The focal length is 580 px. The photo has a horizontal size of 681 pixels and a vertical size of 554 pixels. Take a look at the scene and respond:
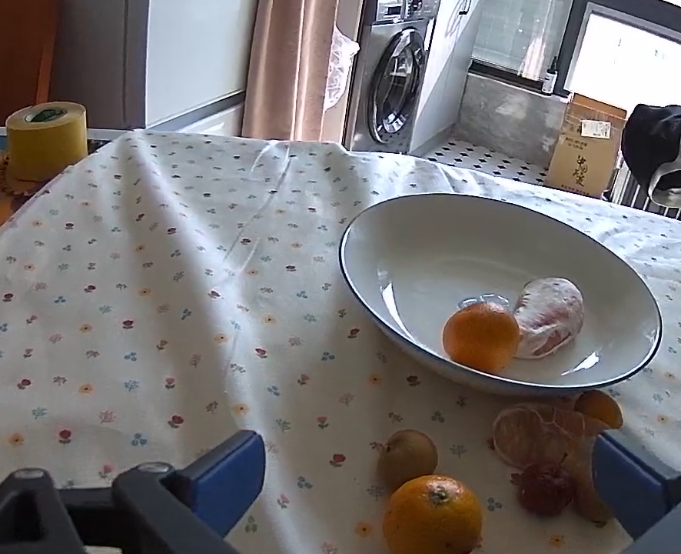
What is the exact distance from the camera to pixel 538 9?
2548mm

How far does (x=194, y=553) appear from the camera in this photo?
0.227ft

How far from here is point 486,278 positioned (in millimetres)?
390

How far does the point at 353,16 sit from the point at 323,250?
1352 millimetres

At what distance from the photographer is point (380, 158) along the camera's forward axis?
553 mm

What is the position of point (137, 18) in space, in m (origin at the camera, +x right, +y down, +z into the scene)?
(-0.370, -0.449, 0.888)

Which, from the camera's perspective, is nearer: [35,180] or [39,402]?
[39,402]

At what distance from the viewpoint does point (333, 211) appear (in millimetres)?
460

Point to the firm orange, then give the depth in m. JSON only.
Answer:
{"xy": [432, 522], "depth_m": 0.200}

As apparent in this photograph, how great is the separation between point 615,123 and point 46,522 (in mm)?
2600

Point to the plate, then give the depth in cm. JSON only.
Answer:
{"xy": [630, 300], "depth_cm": 34.6}

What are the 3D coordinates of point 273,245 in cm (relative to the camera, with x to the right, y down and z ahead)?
(-4.8, -2.2, 40.8)

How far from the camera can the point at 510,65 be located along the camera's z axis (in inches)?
108.04

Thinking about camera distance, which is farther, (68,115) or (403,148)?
(403,148)

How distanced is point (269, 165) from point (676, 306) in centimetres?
38.0

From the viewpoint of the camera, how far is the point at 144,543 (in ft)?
0.255

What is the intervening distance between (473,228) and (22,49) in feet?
2.989

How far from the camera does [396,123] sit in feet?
6.873
